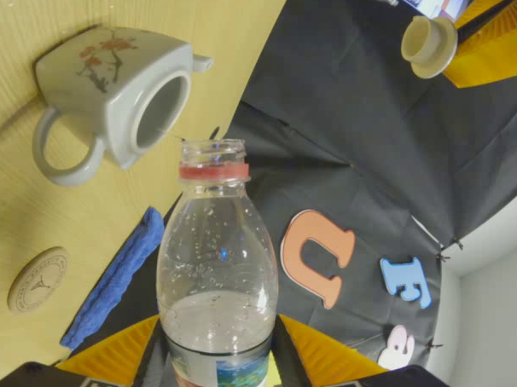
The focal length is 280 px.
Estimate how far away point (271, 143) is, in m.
0.84
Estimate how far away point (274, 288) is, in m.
0.11
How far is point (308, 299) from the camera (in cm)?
73.8
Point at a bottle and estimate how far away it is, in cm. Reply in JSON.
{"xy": [217, 255], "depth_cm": 10.4}
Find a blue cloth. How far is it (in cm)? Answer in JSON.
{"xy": [95, 304], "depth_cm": 43.6}
